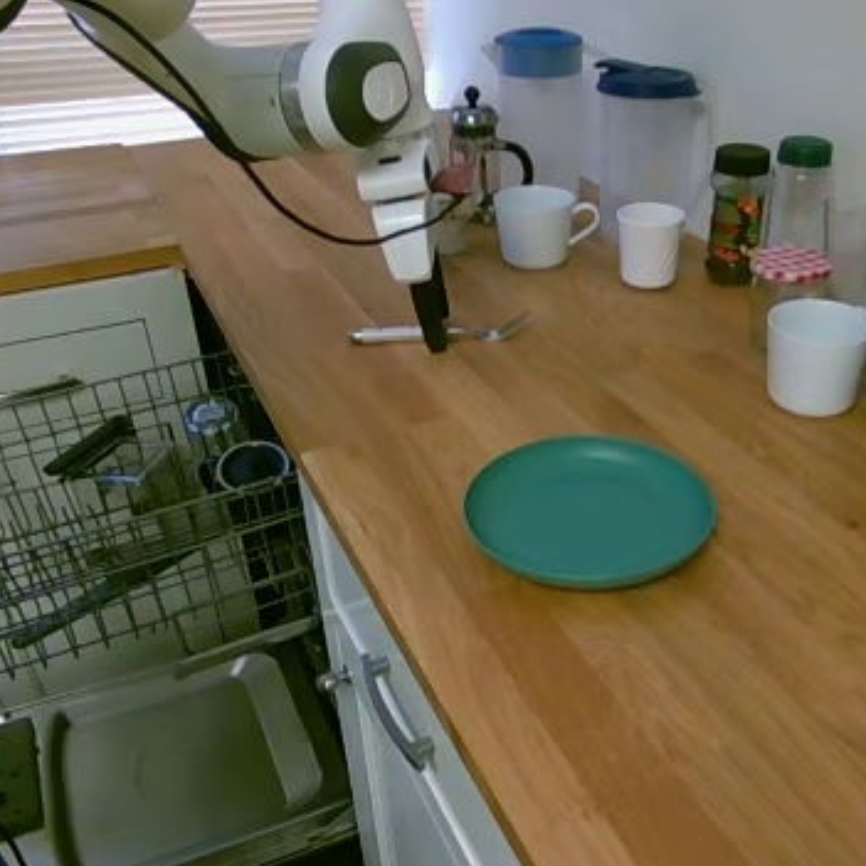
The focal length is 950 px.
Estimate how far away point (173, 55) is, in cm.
75.5
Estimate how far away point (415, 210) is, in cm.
88.0
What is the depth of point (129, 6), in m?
0.605
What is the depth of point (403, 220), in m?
0.881
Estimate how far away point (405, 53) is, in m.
0.865
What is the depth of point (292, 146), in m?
0.831
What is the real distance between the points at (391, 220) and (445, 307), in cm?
19.9
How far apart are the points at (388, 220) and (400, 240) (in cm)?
2.1
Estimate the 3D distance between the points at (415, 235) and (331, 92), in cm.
15.0
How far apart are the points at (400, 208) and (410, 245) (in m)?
0.034
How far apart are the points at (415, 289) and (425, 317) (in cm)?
3.4
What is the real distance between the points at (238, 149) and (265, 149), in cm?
2.8
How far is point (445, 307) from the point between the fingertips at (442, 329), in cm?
4.0
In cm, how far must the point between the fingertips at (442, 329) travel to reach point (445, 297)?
4.5
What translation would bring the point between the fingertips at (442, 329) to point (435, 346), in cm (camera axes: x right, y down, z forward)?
-0.3, 2.4, -4.2
